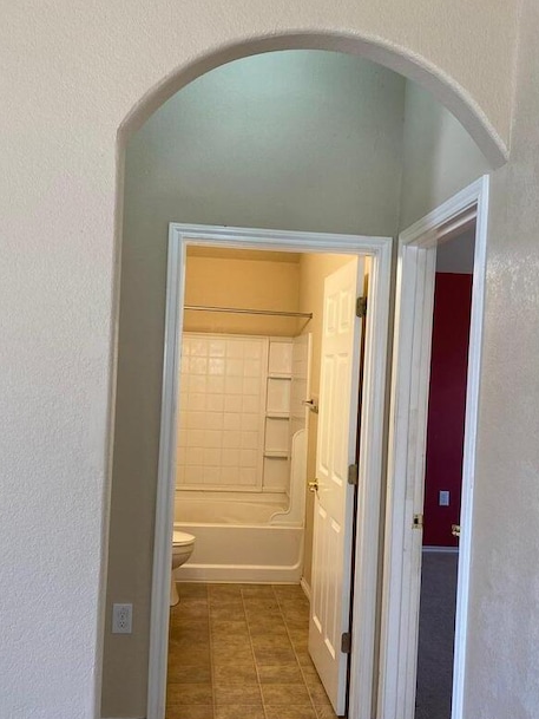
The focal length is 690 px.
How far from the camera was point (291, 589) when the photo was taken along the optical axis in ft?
15.5

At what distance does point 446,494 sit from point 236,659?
3016mm

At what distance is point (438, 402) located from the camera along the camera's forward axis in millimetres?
5973

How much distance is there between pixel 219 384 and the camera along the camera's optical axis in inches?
227

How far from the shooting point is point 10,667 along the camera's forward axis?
161 centimetres

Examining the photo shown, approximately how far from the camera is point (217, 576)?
4.80 m

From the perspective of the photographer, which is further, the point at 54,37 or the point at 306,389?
the point at 306,389

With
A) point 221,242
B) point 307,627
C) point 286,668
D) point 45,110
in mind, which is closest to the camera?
point 45,110

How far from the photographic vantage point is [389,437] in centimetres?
277

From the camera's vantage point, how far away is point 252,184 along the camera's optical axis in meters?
2.82

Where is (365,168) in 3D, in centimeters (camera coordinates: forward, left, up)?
(287, -39, 78)

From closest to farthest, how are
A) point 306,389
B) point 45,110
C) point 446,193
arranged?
point 45,110, point 446,193, point 306,389

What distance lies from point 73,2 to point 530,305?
4.28ft

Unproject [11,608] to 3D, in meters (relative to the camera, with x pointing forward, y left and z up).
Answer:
(1.62, 0.62, -0.60)

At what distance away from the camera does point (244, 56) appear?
183 cm

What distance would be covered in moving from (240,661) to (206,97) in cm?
266

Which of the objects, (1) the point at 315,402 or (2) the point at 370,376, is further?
(1) the point at 315,402

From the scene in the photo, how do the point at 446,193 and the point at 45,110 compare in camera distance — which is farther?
the point at 446,193

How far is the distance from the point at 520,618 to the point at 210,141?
209 cm

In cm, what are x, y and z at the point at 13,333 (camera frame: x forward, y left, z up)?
(165, 61, 6)

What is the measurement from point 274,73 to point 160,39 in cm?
123

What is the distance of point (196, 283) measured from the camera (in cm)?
569

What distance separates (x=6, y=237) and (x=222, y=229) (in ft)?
4.00
